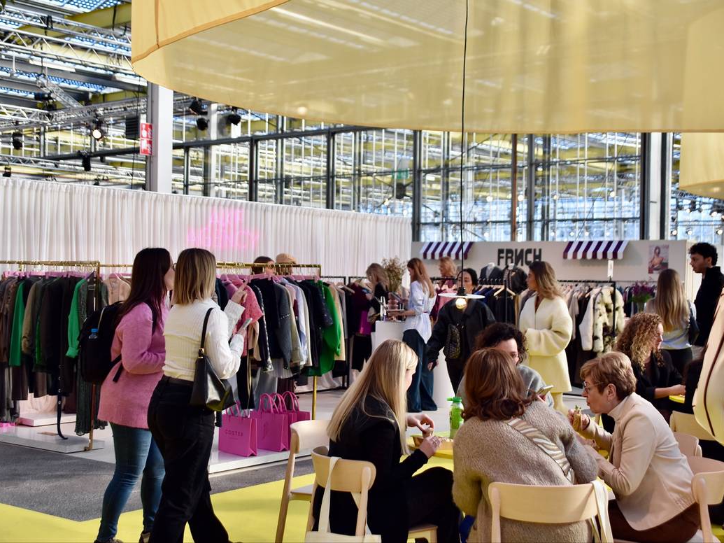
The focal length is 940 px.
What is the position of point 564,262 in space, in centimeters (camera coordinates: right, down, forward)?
(293, -13, 1361)

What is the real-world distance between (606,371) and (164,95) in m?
9.86

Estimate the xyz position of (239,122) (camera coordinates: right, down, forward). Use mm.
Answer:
(-2341, -2856, 17858)

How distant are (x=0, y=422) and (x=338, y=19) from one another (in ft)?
22.2

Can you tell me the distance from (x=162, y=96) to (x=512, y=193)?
6976 mm

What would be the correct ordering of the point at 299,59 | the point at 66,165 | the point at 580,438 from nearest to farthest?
the point at 299,59 < the point at 580,438 < the point at 66,165

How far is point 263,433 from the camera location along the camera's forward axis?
297 inches

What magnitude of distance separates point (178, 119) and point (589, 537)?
20686 millimetres

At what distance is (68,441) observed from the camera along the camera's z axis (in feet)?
25.9

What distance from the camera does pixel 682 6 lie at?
319 centimetres

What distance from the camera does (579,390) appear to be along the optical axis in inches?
473

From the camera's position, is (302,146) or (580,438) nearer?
(580,438)

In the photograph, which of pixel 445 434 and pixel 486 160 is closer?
pixel 445 434

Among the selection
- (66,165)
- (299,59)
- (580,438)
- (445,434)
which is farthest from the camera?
(66,165)

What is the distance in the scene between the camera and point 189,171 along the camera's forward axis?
22489mm

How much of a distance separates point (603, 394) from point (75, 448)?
5070mm

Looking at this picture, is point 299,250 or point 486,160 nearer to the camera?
point 299,250

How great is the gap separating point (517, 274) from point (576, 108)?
7939mm

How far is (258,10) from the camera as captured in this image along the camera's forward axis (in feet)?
5.54

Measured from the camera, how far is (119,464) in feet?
14.5

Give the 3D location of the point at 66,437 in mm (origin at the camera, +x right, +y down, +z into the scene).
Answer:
(-2559, 1440, 8073)

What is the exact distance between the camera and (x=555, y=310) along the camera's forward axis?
22.6ft

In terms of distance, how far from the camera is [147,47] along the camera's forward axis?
6.66ft
